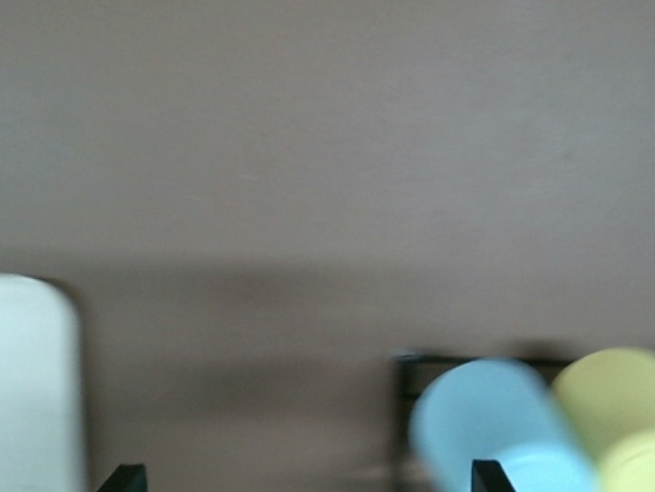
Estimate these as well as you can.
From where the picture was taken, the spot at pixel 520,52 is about 36.7 centimetres away.
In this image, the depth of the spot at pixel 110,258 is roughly 38.8 centimetres.
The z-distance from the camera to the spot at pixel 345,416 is 39.0 centimetres.
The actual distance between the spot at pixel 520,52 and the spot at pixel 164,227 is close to 27.2 centimetres.
